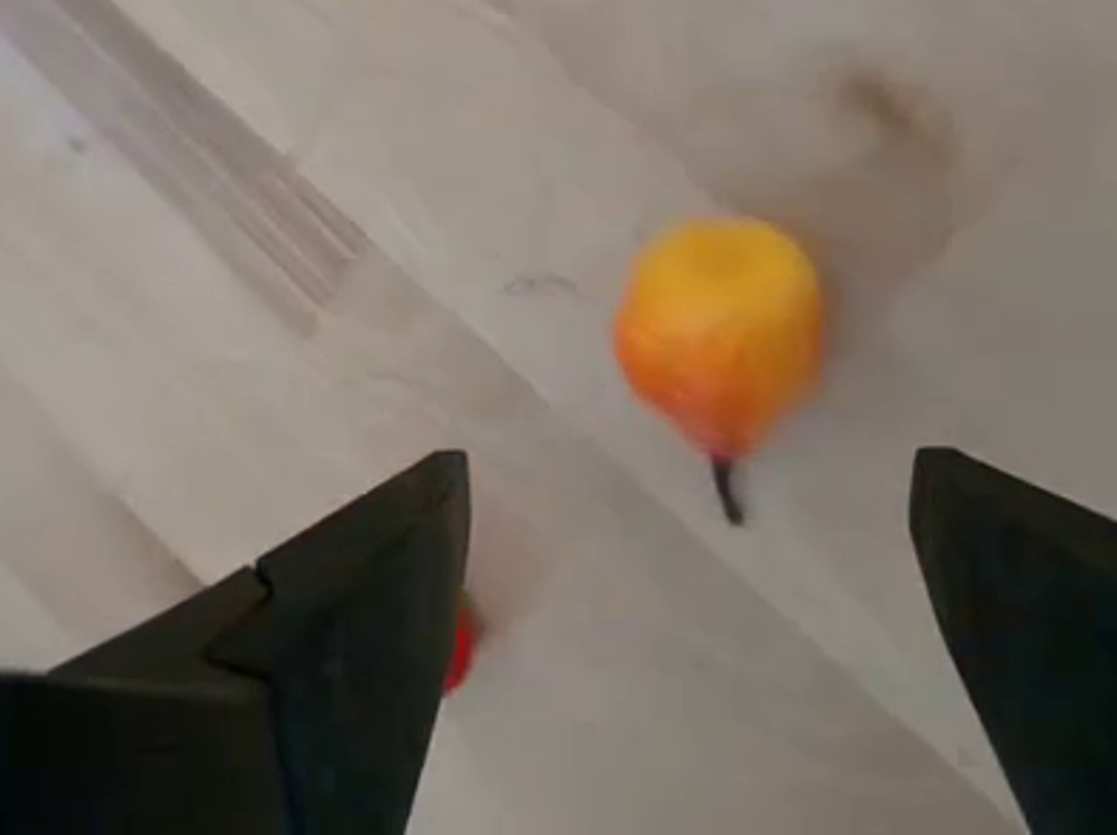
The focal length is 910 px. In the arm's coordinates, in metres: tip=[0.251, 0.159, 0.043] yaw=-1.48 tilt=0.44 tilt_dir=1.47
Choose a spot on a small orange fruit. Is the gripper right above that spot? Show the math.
Small orange fruit: pixel (717, 328)
Where the gripper would land: (743, 409)
Error right in the picture: about -0.004 m
Error up in the picture: about 0.012 m
Picture right, in the arm's axes = (cos(yaw), sin(yaw)) = (cos(-1.48), sin(-1.48)) = (0.091, -0.996)
Picture up, in the arm's axes = (-sin(yaw), cos(yaw)) = (0.996, 0.091)
Move = error right * picture right + error up * picture up = -0.004 * (0.091, -0.996) + 0.012 * (0.996, 0.091) = (0.012, 0.005) m
Target = tip + move = (0.251, 0.159) + (0.012, 0.005) = (0.263, 0.164) m
Distance to move = sqrt(0.012^2 + 0.005^2) = 0.013 m
Lined up (within 0.02 m)? 0.013 < 0.02, so yes
